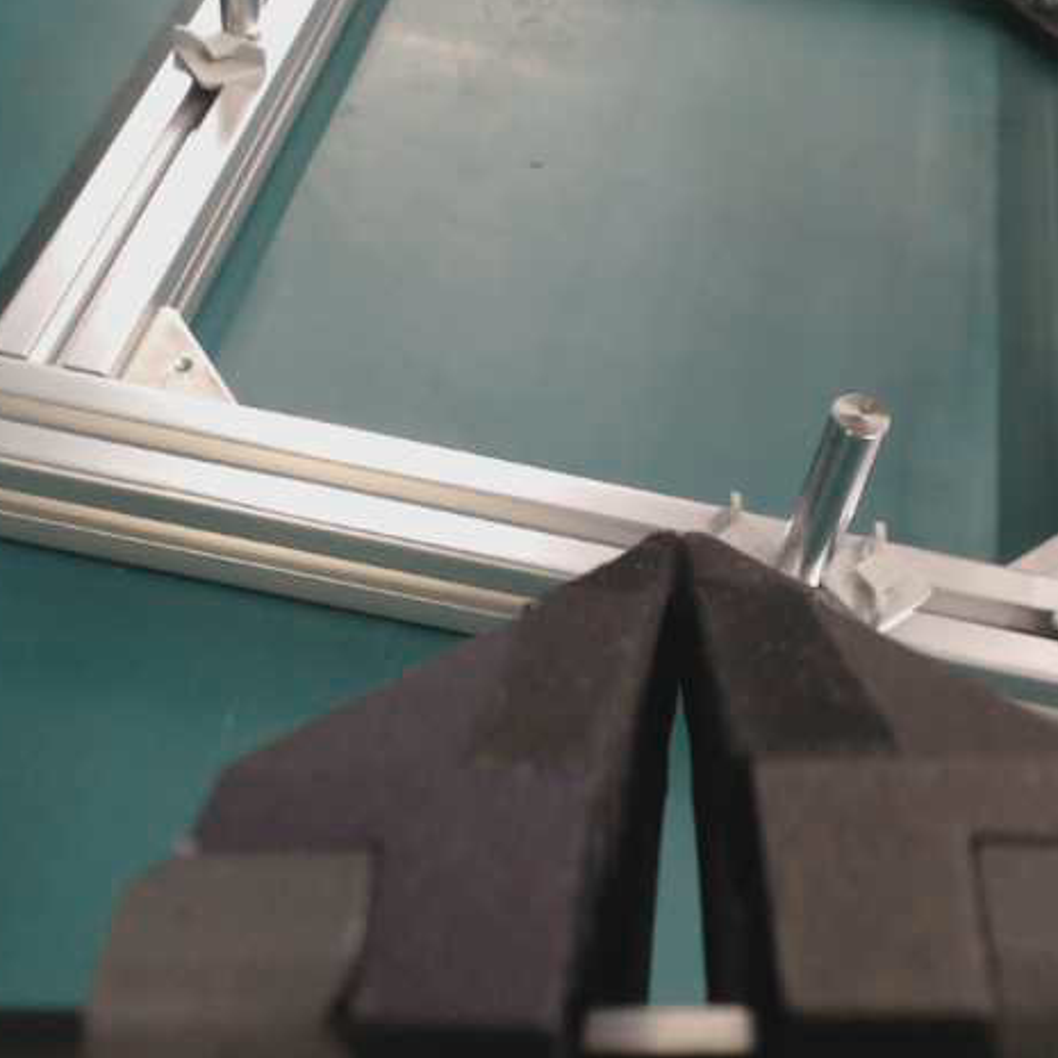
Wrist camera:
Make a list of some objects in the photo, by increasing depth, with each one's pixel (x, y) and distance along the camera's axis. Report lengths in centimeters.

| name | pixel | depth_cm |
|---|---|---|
| silver metal rod | [856, 426] | 29.5 |
| silver metal bracket | [865, 579] | 33.2 |
| silver metal bracket | [751, 535] | 34.3 |
| silver metal bracket | [167, 356] | 35.5 |
| silver metal bracket | [219, 60] | 40.4 |

